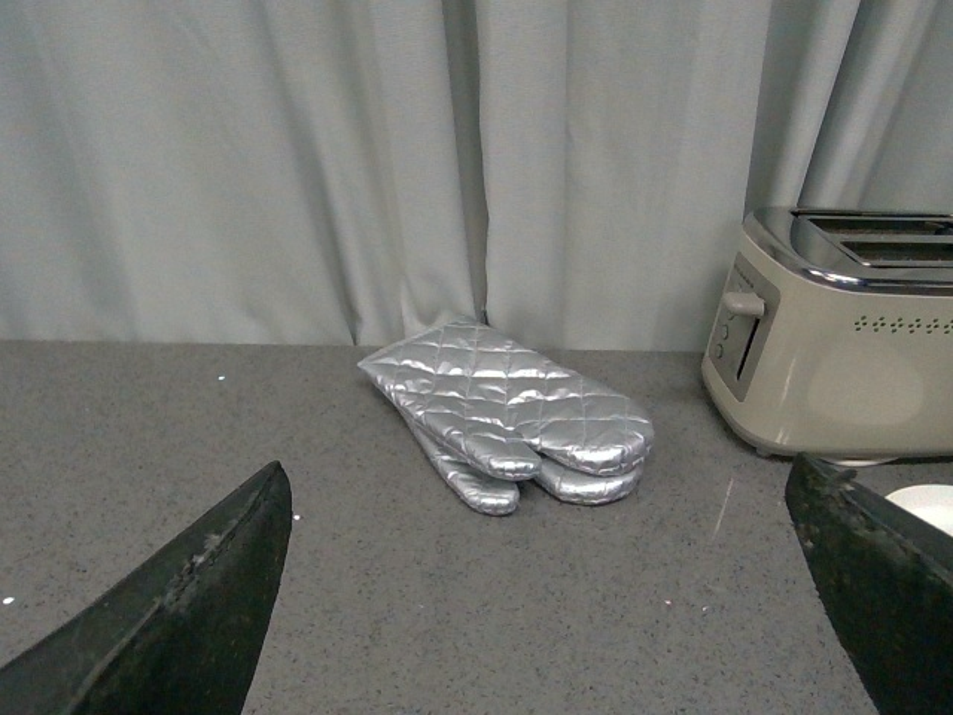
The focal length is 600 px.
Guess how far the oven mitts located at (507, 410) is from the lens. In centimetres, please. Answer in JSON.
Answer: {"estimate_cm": 54.5}
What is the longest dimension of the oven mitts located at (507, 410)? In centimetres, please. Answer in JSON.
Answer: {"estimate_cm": 28.2}
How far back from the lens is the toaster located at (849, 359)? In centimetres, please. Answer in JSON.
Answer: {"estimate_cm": 46.4}
